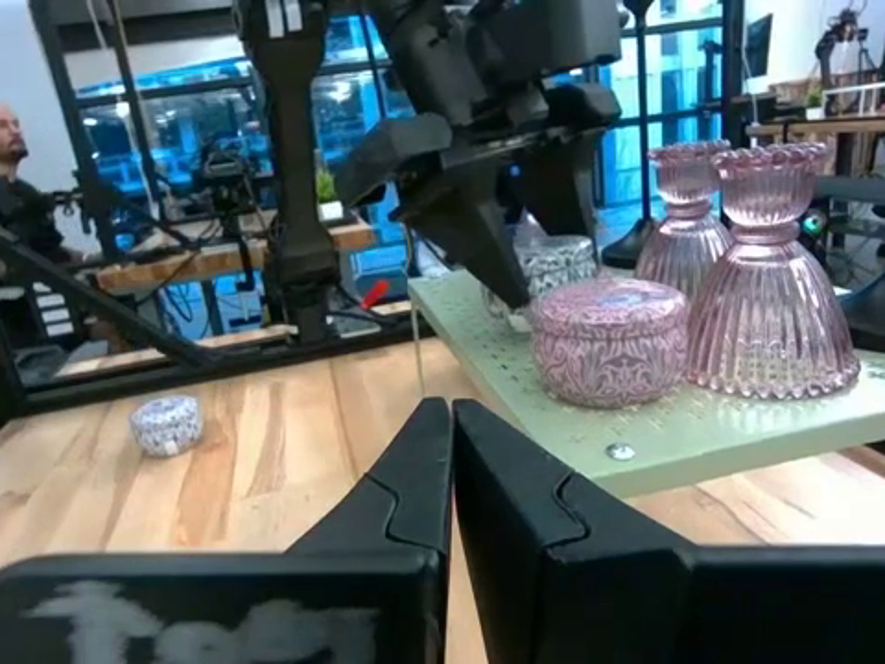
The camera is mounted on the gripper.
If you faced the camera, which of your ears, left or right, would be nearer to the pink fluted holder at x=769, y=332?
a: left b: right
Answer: a
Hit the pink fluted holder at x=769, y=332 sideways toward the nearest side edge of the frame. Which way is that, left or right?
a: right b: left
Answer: a
